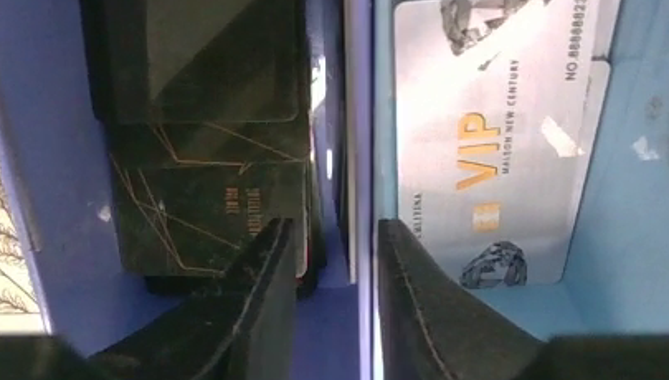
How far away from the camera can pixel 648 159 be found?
0.581 ft

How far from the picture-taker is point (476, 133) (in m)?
0.202

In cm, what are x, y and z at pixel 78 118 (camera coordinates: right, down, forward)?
(-6.3, -1.8, 17.6)

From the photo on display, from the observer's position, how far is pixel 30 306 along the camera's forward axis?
25.2 cm

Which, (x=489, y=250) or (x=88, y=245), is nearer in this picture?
(x=88, y=245)

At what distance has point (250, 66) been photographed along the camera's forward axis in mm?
178

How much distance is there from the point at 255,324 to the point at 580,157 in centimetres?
15.1

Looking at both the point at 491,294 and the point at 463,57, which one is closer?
the point at 463,57

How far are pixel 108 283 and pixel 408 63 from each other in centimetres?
10.1

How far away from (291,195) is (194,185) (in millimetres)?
27

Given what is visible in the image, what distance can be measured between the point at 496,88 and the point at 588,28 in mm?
29

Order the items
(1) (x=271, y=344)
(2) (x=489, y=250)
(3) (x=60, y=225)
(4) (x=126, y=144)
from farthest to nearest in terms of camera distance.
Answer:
(2) (x=489, y=250) > (4) (x=126, y=144) > (3) (x=60, y=225) > (1) (x=271, y=344)

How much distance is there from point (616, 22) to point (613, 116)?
2.6 cm

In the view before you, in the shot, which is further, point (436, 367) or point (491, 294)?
point (491, 294)

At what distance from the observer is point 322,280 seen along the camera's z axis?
23.3cm

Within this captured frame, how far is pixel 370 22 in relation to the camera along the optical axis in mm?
127

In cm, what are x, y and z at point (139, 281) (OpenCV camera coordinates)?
(-5.9, 2.8, 22.0)

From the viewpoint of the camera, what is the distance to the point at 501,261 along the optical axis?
234 millimetres

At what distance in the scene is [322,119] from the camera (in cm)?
20.5

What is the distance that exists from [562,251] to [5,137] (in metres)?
0.172

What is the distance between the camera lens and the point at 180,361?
0.244 ft

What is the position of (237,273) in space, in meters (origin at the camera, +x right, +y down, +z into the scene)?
(-0.015, 0.012, 0.110)

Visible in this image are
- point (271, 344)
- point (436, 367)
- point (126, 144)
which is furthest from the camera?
point (126, 144)
